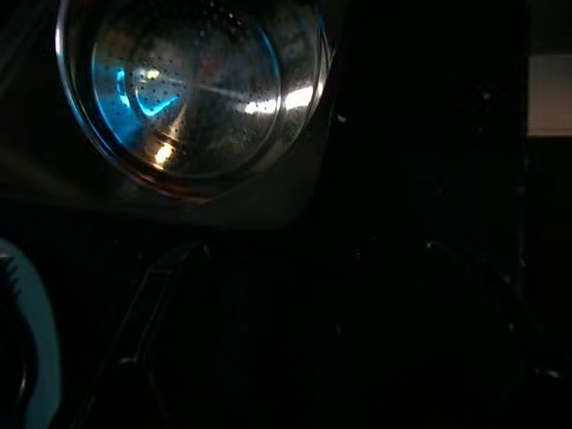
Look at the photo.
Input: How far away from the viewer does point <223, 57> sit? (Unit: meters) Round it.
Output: The depth of point <223, 57> is 0.24 m.
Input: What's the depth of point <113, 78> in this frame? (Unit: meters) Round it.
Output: Point <113, 78> appears at a camera distance of 0.23 m.
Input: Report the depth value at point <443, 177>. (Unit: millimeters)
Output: The z-distance from the camera to point <443, 177> is 129 mm.
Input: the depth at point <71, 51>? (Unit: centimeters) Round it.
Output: Point <71, 51> has a depth from the camera of 22 cm.
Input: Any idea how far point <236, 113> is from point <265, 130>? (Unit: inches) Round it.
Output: Point <265, 130> lies at a distance from point <236, 113> of about 1 in.
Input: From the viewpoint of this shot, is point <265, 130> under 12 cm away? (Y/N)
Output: N
